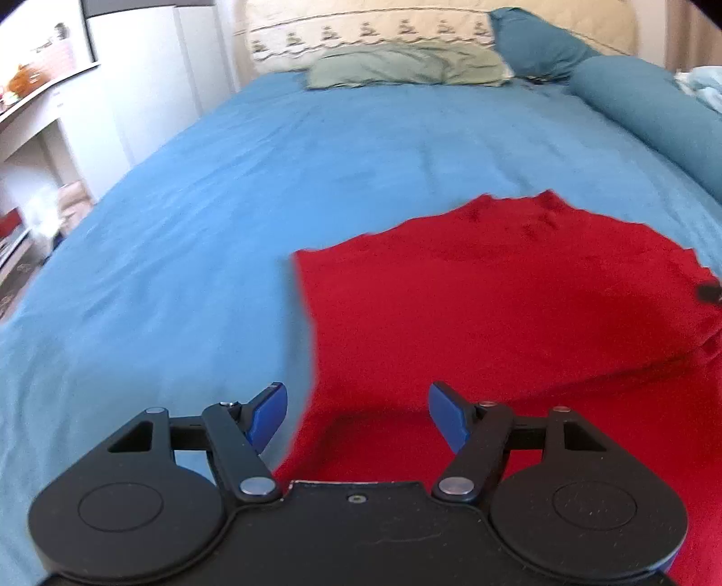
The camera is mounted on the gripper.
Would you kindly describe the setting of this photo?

It is a bedroom, with the view looking across a bed towards the headboard.

Tell me: the blue bedsheet at x=225, y=203 or the red knit garment at x=496, y=293, which is nearer the camera?

red knit garment

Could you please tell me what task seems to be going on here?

Folding a garment

How far does the spot at x=361, y=32 lie from the point of view of this shot (m)? A rough figure will do.

0.96

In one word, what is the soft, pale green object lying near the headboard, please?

Pillow

Give me the difference in range between the spot at pixel x=562, y=159 and the spot at pixel x=626, y=413, the first being farther. Answer in m. A rough figure will do.

0.27

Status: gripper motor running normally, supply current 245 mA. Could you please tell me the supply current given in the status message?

The supply current is 245 mA.

